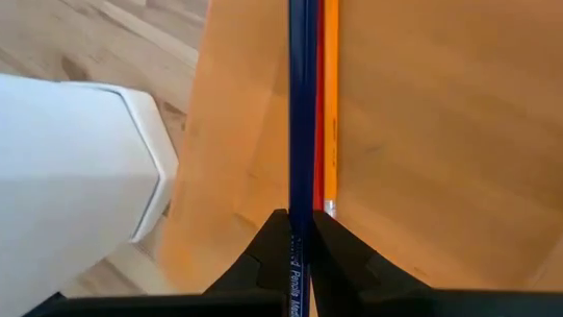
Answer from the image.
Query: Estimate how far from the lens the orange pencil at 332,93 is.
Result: Approx. 186mm
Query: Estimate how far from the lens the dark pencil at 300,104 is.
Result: Approx. 85mm
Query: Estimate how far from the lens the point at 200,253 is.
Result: Approx. 259mm
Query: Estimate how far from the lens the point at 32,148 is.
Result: Approx. 153mm
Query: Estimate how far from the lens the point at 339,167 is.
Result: Approx. 198mm
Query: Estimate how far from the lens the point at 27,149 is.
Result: Approx. 150mm
